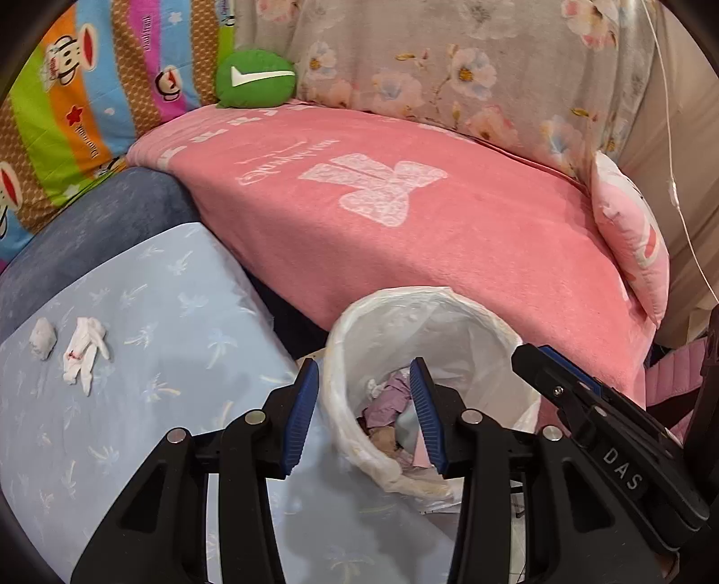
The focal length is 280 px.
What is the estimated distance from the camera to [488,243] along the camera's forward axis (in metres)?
0.394

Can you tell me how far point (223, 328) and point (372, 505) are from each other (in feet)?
0.807

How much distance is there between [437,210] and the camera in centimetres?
43.3

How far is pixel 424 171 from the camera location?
1.724 ft

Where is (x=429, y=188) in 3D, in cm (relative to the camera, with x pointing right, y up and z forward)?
(11.9, 19.6, 47.9)

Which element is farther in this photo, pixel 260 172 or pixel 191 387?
pixel 260 172

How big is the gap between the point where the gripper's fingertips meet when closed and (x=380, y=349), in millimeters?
278

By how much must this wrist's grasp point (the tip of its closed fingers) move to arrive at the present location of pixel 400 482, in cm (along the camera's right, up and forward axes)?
(2.9, -12.3, 6.1)

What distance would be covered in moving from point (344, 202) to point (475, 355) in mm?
293

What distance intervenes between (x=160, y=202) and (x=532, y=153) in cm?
108.2

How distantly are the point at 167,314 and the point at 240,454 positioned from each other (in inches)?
12.59

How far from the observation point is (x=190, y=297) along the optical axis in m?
0.314

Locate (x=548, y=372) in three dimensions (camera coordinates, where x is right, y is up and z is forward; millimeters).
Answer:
(93, -40, 115)

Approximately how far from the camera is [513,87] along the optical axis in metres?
0.552

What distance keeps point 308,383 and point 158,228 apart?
71.9 cm

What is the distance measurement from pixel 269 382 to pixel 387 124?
2.678ft

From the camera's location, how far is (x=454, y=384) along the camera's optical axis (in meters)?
0.418

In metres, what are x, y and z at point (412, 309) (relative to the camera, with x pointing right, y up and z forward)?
(0.060, -0.020, 0.358)

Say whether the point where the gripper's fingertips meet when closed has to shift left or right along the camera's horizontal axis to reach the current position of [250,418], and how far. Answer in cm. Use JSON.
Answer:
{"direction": "left", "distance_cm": 3.6}

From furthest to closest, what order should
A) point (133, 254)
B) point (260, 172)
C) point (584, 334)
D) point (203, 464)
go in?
point (260, 172) → point (133, 254) → point (584, 334) → point (203, 464)

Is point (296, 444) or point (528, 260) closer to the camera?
point (296, 444)

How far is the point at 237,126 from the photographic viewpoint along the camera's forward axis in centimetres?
65.9

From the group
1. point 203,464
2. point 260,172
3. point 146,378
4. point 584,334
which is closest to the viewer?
point 203,464

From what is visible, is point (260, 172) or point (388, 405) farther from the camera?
point (260, 172)

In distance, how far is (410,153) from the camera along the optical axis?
586 mm

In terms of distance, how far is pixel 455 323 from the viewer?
0.362m

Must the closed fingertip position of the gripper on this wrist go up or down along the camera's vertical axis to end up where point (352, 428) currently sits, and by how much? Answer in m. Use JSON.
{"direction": "down", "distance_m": 0.082}
